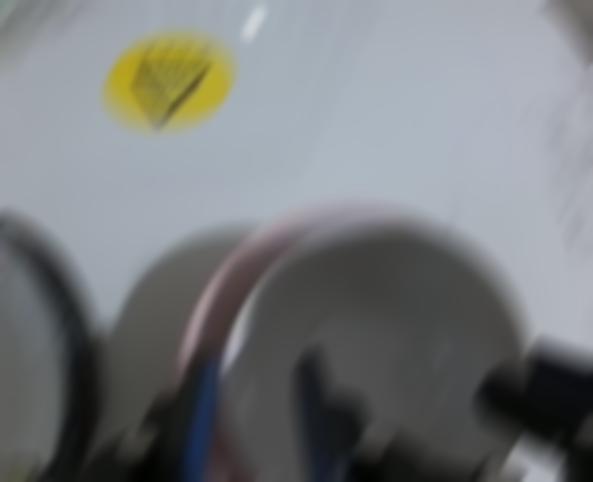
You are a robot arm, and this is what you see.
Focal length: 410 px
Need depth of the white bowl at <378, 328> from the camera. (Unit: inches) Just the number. 6.5
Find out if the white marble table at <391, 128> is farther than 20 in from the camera no
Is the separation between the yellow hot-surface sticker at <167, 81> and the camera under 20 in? yes
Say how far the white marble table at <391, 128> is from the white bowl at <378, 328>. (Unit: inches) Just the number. 8.2
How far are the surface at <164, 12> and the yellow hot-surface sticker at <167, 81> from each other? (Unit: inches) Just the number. 3.8
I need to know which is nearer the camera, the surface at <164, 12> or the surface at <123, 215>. surface at <123, 215>
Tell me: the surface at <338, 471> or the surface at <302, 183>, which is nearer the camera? surface at <338, 471>
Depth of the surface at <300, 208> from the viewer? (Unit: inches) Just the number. 10.6
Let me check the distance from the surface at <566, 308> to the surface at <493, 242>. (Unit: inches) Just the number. 3.9
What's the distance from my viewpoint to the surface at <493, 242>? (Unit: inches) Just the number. 11.9
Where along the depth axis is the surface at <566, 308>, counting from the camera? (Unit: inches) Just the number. 11.8
